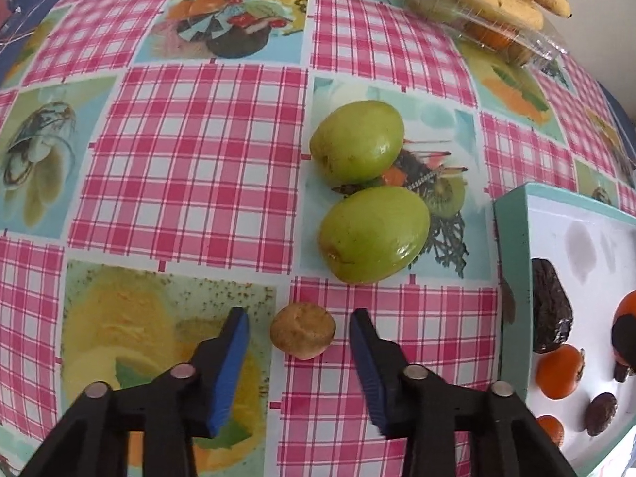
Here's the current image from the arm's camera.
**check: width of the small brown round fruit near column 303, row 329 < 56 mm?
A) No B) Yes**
B

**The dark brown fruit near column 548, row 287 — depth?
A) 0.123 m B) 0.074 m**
A

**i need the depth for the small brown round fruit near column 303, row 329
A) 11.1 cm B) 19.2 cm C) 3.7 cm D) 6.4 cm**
A

